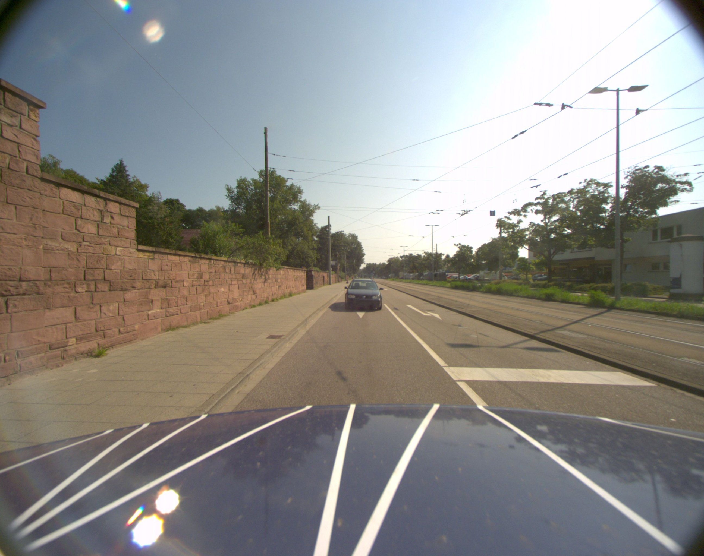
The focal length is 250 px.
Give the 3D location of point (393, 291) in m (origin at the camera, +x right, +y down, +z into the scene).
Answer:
(4.67, 1.20, 28.65)

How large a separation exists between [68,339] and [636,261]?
1692 inches

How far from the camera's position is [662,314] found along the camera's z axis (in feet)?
30.3

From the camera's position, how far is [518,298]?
17.4 meters

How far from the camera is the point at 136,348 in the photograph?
513cm

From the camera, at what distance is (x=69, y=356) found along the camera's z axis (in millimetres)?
3932

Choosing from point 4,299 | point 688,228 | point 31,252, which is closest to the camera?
point 4,299

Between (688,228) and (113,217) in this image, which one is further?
(688,228)

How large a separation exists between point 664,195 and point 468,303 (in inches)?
788

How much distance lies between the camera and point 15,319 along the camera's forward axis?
129 inches

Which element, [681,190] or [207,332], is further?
[681,190]

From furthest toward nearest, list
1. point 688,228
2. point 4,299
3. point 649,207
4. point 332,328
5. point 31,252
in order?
point 688,228 → point 649,207 → point 332,328 → point 31,252 → point 4,299

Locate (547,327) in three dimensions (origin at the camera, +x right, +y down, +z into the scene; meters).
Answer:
(6.30, 1.53, 8.01)

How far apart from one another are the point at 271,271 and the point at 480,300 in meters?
13.5

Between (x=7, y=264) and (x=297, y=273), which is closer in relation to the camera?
(x=7, y=264)

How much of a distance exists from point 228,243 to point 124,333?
23.5 ft

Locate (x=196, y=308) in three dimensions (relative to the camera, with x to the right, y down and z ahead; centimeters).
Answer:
(-446, 80, 704)

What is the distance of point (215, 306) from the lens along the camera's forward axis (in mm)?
7912

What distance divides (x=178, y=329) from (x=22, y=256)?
3.34m

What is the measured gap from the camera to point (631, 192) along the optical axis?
2008 centimetres

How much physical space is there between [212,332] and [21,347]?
342 cm

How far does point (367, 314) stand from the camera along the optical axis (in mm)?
10915

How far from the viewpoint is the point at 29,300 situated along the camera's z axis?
11.2ft
